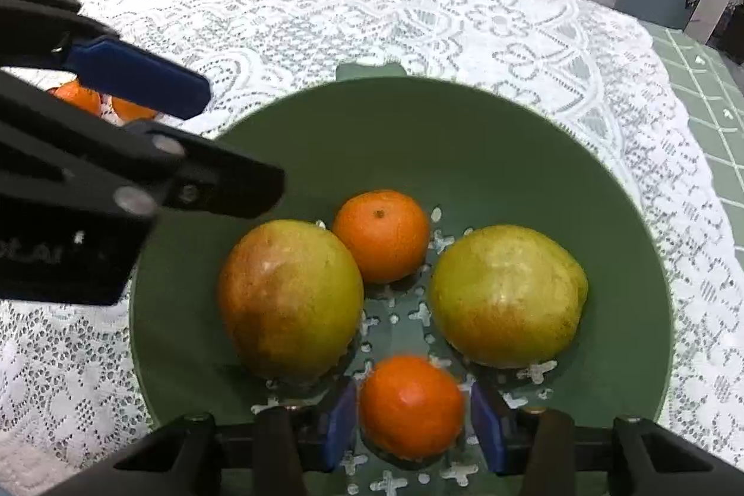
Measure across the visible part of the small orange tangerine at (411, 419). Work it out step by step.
Real size ~ 3.7 cm
Endpoints: (411, 355), (411, 461)
Size in pixels = 461 - 355 = 106 px
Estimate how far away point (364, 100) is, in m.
0.19
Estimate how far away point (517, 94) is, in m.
0.32
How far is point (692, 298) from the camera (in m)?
0.25
